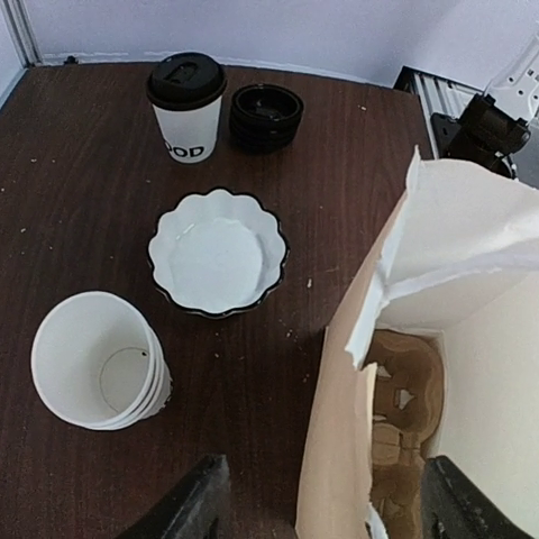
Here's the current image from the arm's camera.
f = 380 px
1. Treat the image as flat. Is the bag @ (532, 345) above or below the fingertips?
above
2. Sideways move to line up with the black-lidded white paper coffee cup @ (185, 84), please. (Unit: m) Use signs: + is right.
-0.143
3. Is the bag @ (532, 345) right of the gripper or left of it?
right
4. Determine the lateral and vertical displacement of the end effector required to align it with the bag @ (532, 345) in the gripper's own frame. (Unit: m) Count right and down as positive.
0.143, 0.049
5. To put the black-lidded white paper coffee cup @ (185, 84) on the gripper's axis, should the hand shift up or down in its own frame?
up
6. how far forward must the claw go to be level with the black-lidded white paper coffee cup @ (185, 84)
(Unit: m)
0.318
